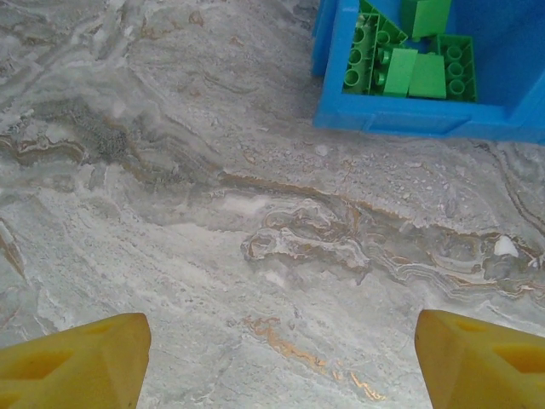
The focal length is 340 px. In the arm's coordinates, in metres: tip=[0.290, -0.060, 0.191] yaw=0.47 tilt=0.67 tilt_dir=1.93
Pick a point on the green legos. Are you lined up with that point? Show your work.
Green legos: at (409, 64)
Where the gripper would land if lowered straight down: (262, 298)
Offset right in the picture ≈ 0.108 m
Offset up in the picture ≈ 0.173 m
Picture right, in the arm's axes = (cos(yaw), sin(yaw)) = (cos(0.47), sin(0.47)) = (0.892, 0.453)
Picture up, in the arm's axes = (-sin(yaw), cos(yaw)) = (-0.453, 0.892)
Move = offset right * picture right + offset up * picture up = 0.108 * (0.892, 0.453) + 0.173 * (-0.453, 0.892) = (0.018, 0.203) m
Goal = tip + move = (0.290, -0.060) + (0.018, 0.203) = (0.308, 0.143) m
Length of the move = sqrt(0.018^2 + 0.203^2) = 0.204 m
Lined up (within 0.02 m)? 0.204 >= 0.02, so no
